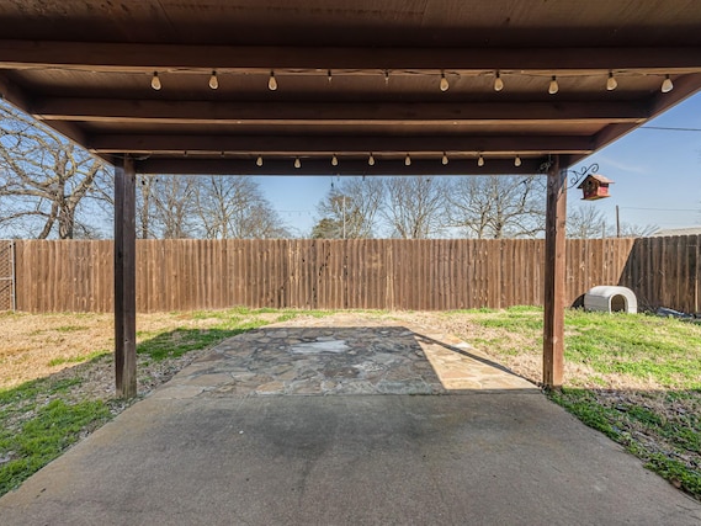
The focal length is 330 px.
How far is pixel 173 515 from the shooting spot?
1535 mm

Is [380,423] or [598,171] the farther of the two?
[598,171]

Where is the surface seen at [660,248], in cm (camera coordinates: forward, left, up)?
(691, -640, 30)

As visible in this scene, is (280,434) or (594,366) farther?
(594,366)

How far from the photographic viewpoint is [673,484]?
5.91ft

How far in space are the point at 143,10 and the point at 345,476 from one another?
8.34ft

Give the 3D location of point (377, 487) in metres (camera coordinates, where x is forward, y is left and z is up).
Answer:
(1.76, -0.14, -1.21)

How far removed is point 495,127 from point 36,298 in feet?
31.8

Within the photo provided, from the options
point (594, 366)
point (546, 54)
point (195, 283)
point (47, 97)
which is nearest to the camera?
point (546, 54)

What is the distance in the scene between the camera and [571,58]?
1776mm

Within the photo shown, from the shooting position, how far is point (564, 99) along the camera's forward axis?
7.70ft

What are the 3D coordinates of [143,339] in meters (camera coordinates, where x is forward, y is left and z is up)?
(4.97, 3.21, -1.18)

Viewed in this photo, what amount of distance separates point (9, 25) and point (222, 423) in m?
2.62

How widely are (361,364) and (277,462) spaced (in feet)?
6.37

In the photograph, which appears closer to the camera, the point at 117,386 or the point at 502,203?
the point at 117,386

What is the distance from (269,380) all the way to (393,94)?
9.26 ft

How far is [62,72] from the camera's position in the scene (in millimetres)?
1917

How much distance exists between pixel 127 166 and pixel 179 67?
1711 mm

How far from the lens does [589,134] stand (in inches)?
114

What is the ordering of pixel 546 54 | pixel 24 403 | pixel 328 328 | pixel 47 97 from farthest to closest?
1. pixel 328 328
2. pixel 24 403
3. pixel 47 97
4. pixel 546 54

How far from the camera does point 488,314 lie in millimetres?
6989

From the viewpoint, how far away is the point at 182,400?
2.83 meters

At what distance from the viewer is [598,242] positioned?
747 centimetres
